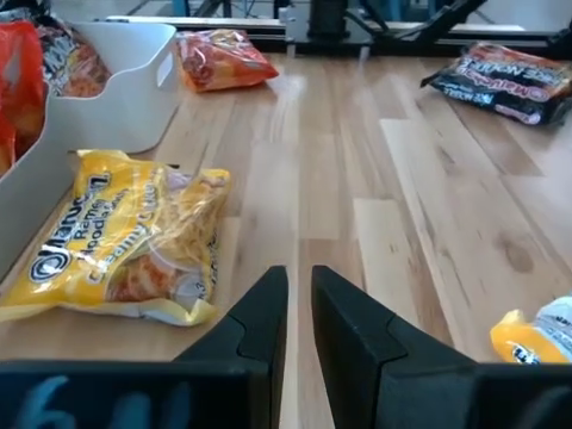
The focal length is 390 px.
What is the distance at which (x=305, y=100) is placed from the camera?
0.457 m

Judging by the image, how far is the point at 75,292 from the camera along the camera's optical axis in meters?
0.196

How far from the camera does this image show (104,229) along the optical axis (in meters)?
0.223

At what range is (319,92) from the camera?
475mm

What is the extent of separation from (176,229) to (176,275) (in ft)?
0.098

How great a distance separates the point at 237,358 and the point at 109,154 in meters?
0.255

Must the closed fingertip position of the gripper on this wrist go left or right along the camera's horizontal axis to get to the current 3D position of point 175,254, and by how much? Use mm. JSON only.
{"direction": "left", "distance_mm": 66}

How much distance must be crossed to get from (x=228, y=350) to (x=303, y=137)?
0.346 m

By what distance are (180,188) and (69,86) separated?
0.608ft

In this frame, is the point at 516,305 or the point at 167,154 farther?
the point at 167,154

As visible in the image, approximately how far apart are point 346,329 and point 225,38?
512 mm

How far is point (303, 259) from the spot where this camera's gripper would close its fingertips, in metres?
0.156

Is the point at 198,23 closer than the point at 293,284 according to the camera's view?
No

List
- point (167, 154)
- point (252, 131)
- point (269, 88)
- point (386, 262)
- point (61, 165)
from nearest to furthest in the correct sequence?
1. point (386, 262)
2. point (61, 165)
3. point (167, 154)
4. point (252, 131)
5. point (269, 88)

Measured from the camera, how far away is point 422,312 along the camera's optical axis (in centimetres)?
23.5

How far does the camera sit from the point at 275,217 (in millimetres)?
297

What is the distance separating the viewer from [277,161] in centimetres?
35.6

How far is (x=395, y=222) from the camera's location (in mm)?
297

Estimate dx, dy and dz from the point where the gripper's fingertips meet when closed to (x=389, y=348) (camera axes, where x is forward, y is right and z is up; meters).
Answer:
(-0.047, 0.012, -0.002)

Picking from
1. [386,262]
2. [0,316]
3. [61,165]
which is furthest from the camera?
[61,165]

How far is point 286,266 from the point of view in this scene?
0.852ft

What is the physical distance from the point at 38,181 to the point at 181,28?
454mm

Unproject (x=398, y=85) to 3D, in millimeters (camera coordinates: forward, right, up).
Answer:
(500, 143, 165)

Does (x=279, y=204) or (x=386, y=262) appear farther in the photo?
(x=279, y=204)

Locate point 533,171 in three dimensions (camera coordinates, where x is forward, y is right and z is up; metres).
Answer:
(0.359, 0.224, 0.039)

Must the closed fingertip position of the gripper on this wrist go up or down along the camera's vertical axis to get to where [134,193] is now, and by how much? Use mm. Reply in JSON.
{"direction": "up", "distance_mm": 34}

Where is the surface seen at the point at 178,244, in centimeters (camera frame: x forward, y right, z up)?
(21.7, -6.1, -1.7)
